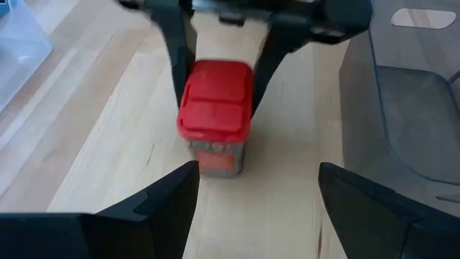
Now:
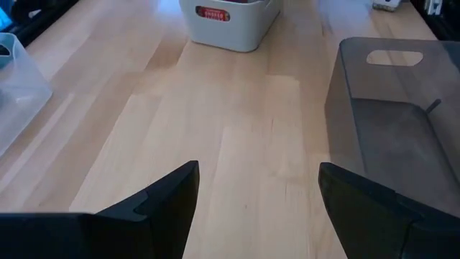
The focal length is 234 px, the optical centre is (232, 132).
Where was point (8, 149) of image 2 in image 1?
[10, 103]
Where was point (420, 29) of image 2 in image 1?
out of view
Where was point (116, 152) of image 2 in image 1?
[119, 111]
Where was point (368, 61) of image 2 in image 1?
[393, 22]
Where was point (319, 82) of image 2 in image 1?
[335, 47]
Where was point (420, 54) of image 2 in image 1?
[453, 14]
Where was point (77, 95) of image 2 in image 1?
[79, 51]
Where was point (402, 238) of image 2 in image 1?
on the gripper
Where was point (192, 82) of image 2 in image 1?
[200, 42]
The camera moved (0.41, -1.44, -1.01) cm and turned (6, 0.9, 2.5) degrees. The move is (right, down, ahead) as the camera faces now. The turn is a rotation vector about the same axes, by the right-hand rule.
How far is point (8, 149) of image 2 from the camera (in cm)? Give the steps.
Match in image 1: (10, 103)
Lens distortion: small
Corrected for the turn = (10, 103) rotated by (-6, -0.9, -2.5) degrees = (4, 137)
Parallax in y = 137 - 149 = -12 px
Pixels from centre = 137 - 132 = 5 px
Depth = (focal length * move down - pixels from centre * move ahead) / parallax = (234 * (-1.44) - 5 * (-1.01)) / (-12) = (-336.96 - (-5.05)) / (-12) = -331.91 / (-12) = 27.7 cm
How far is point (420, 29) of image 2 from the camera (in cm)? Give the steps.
Match in image 1: out of view, so can't triangulate
Estimated depth ≈ 40.5 cm
